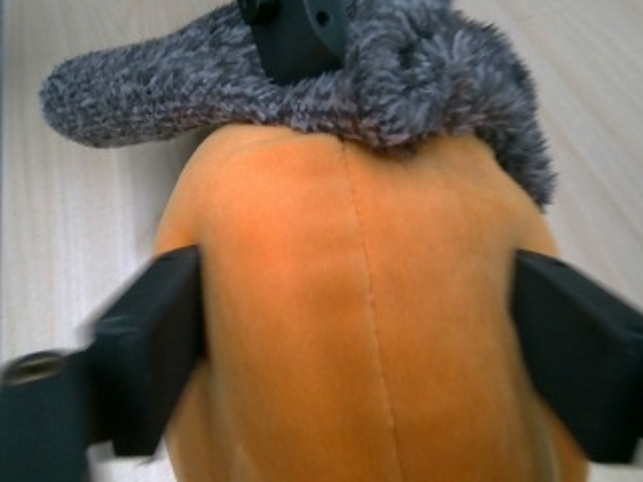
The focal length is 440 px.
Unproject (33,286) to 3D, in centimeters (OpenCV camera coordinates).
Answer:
(-12.2, 1.9, 18.0)

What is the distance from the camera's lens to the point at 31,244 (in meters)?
0.190

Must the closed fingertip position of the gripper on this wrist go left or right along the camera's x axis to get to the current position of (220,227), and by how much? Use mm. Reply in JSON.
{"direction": "left", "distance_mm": 26}

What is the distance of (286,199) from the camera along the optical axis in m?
0.095

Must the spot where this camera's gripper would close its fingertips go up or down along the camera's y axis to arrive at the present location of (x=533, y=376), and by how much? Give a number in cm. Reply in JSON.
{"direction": "down", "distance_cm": 1.8}

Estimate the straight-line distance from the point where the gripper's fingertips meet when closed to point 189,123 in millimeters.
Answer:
58

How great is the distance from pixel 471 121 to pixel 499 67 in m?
0.014

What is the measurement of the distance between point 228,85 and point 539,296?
0.275 ft

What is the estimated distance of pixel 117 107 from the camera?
12.5 cm

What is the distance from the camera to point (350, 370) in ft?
0.244

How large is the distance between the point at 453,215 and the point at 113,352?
69mm

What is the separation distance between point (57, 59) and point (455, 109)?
248mm

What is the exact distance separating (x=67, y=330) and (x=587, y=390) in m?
0.178

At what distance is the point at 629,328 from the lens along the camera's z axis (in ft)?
0.208

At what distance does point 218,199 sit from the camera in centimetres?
9.1

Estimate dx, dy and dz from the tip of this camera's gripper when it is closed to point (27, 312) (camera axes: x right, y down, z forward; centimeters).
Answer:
(-12.7, 2.3, 6.2)

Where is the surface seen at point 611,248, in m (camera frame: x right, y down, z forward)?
(0.139, 0.003, 0.212)

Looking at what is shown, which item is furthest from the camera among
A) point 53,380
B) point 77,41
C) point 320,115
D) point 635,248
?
point 77,41

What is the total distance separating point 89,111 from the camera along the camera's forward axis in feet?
0.424

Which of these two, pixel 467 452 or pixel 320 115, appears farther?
pixel 320 115

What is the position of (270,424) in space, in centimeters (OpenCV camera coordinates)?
(-1.0, 3.5, 8.3)

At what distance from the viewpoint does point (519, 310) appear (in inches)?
3.31

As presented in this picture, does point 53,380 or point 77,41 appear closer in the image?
point 53,380

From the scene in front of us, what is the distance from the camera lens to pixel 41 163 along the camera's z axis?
212 millimetres

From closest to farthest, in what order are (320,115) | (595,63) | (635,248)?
1. (320,115)
2. (635,248)
3. (595,63)

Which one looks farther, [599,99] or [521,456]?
[599,99]

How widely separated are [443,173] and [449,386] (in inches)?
1.89
